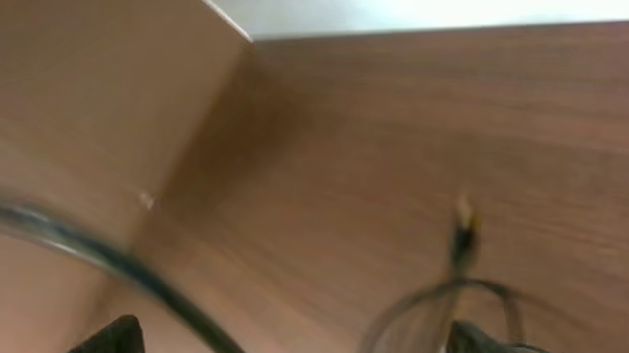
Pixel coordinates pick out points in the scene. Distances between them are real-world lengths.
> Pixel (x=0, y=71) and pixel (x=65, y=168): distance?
approximately 0.192 meters
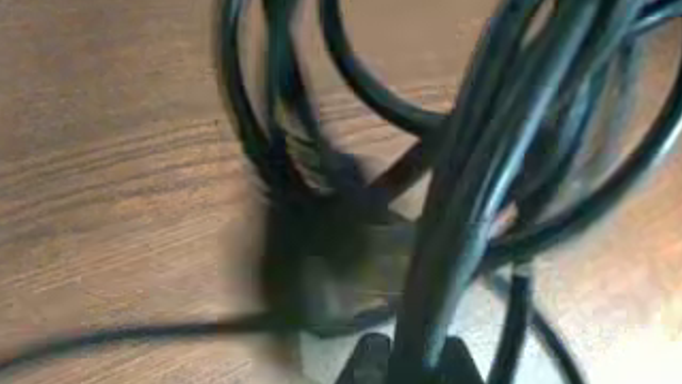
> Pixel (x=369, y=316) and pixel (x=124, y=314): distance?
approximately 0.143 meters
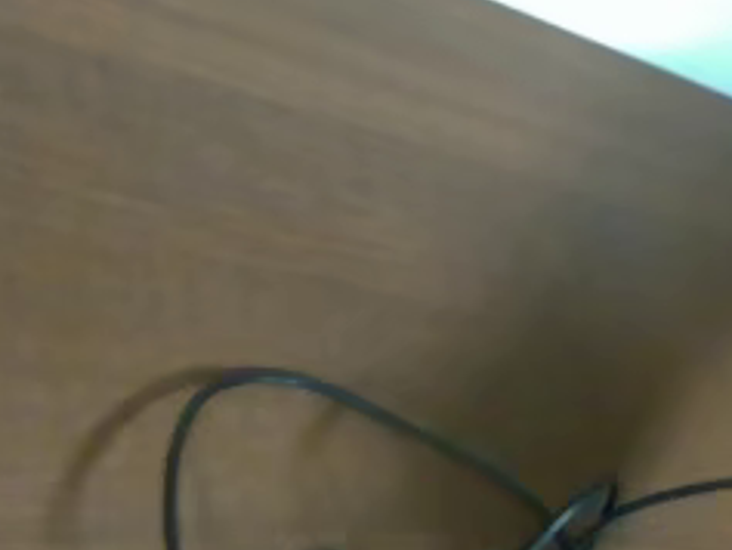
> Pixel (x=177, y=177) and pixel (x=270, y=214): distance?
approximately 0.050 meters
